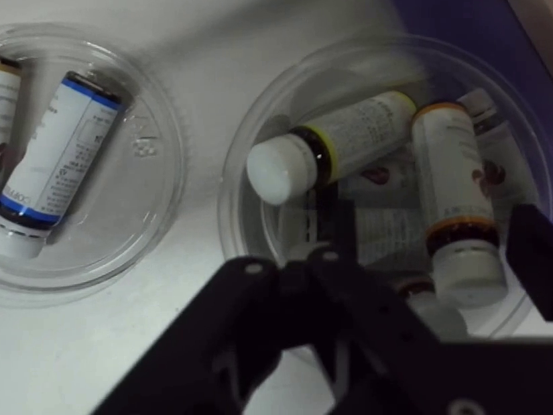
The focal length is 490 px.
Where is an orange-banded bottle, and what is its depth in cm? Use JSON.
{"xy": [461, 236], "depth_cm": 15.4}
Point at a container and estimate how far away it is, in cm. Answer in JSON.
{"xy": [360, 67], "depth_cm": 23.9}
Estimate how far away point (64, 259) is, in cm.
22.2
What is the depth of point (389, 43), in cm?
24.1
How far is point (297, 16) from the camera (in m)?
0.236
